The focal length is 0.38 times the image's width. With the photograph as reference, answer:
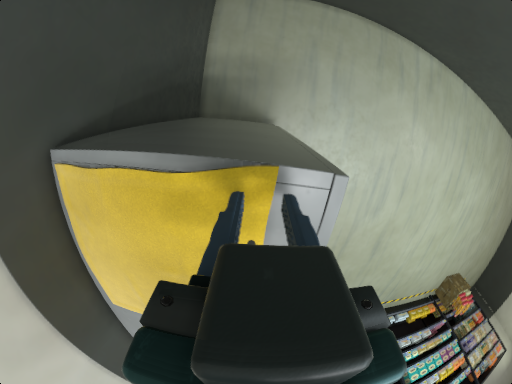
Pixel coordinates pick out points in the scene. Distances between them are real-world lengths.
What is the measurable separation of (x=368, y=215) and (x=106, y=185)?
138.5cm

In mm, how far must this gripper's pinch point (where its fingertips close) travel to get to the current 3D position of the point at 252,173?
28

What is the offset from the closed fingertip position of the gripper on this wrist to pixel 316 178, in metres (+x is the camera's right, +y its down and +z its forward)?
(0.053, -0.022, 0.015)

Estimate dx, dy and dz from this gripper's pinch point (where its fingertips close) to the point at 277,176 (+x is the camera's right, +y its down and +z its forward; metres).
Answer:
(0.014, -0.023, 0.015)

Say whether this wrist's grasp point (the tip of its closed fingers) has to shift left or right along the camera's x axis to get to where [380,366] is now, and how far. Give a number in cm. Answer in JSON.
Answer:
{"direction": "right", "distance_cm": 2.7}

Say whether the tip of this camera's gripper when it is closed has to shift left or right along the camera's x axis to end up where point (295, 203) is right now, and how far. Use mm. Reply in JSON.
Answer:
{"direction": "right", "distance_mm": 24}

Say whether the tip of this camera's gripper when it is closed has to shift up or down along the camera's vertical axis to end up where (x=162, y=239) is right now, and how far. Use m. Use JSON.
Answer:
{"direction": "down", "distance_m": 0.050}

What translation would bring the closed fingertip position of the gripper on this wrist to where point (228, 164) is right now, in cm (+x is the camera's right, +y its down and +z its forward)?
(-3.2, -3.4, 1.1)

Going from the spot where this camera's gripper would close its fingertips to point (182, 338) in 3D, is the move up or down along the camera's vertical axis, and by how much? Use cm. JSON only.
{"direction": "down", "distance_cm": 3.2}

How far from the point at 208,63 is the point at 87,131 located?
80.9cm

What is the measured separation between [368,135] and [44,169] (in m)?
1.299

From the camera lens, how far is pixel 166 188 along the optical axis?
186mm

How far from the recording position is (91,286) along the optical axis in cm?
27.2

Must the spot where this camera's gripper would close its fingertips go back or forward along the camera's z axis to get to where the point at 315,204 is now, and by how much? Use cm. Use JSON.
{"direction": "forward", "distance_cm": 2.6}

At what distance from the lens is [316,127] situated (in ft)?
3.149

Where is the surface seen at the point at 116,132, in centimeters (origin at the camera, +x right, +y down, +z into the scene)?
(-28.7, -12.2, 31.0)

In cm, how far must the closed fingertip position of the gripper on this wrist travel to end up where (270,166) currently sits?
3.3

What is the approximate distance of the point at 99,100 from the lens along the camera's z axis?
261 millimetres

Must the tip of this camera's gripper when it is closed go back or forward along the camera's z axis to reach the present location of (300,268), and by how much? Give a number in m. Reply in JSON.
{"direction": "back", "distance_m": 0.127}

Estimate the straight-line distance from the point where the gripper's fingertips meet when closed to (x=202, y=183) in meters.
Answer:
0.062
